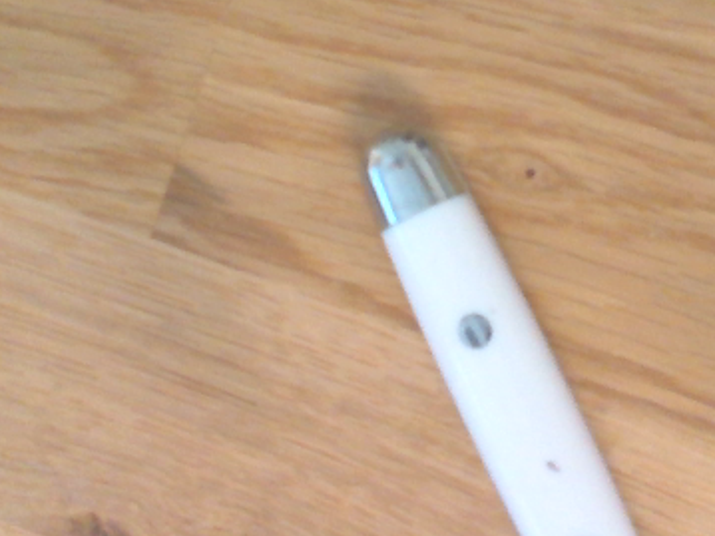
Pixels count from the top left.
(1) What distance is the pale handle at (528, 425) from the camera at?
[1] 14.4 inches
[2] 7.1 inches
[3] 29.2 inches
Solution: 2
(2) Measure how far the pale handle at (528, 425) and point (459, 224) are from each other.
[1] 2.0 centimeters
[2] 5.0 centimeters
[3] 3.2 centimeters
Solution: 3
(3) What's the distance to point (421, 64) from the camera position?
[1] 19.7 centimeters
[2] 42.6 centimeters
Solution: 1
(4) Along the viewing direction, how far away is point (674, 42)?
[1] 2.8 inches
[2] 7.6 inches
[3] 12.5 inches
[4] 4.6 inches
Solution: 2
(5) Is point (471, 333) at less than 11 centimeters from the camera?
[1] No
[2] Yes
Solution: 1
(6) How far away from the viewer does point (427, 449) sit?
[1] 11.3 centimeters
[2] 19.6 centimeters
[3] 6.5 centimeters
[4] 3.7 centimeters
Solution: 2
